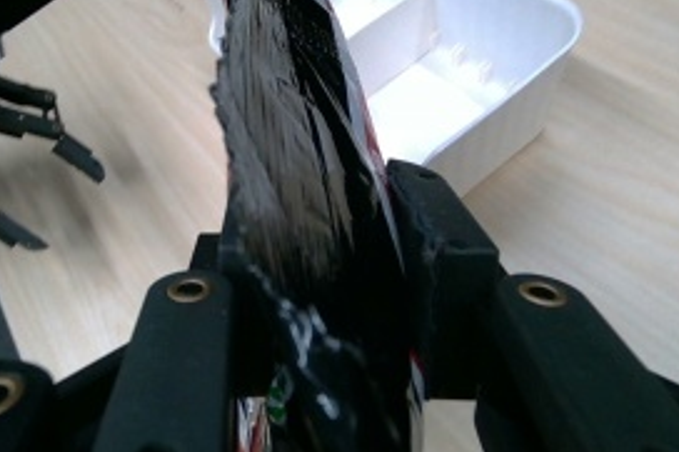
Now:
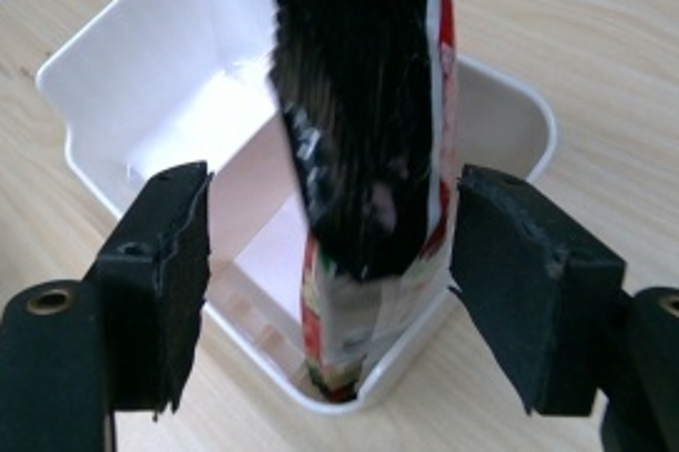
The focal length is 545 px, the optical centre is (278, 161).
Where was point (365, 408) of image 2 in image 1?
hidden
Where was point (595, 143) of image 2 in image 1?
[622, 72]
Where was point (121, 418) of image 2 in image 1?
hidden
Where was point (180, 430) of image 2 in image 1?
hidden
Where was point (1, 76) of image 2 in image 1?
out of view
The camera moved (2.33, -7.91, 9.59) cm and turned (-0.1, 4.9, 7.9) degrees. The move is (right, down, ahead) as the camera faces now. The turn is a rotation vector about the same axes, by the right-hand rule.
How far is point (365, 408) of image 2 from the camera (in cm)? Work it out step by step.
Same point in image 1: hidden, so can't triangulate
Depth by eye ≈ 24.7 cm
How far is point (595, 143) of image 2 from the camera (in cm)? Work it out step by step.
Same point in image 1: (622, 72)
Lens distortion: small
With the camera's turn undone = (622, 72) rotated by (0.1, -4.9, -7.9) degrees = (546, 34)
Disparity in y = 34 − 143 = -109 px
Pixels from centre = 34 − 161 = -127 px
Depth = (focal length × move down − pixels from centre × move ahead) ÷ disparity = (545 × (-7.91) − (-127) × 9.59) ÷ (-109) = (-4310.95 − (-1217.93)) ÷ (-109) = -3093.02 ÷ (-109) = 28.4 cm
